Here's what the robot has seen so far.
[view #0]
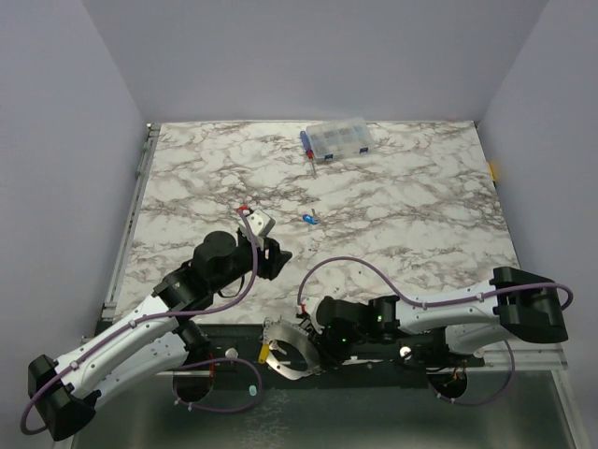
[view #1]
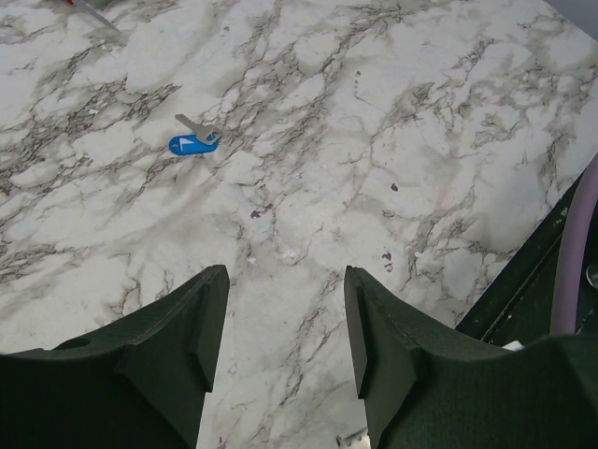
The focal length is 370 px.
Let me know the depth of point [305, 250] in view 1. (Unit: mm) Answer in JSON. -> {"estimate_mm": 351}
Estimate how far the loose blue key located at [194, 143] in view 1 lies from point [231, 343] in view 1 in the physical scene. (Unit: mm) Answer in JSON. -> {"estimate_mm": 199}
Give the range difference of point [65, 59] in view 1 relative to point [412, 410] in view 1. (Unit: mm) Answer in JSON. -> {"estimate_mm": 317}
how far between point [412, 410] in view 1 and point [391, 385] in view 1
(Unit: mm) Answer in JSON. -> {"estimate_mm": 15}
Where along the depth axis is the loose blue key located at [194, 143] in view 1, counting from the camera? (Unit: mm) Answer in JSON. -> {"estimate_mm": 371}
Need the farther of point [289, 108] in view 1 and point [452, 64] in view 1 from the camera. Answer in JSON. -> {"estimate": "point [452, 64] in view 1"}
